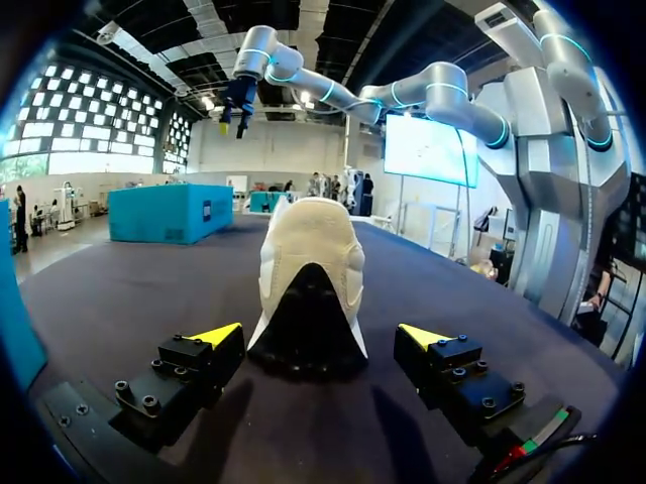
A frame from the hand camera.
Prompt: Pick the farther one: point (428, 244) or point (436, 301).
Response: point (428, 244)

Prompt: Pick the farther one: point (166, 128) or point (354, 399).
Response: point (166, 128)

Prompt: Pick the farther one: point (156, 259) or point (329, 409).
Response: point (156, 259)

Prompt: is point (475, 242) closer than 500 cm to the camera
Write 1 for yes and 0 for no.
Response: 1

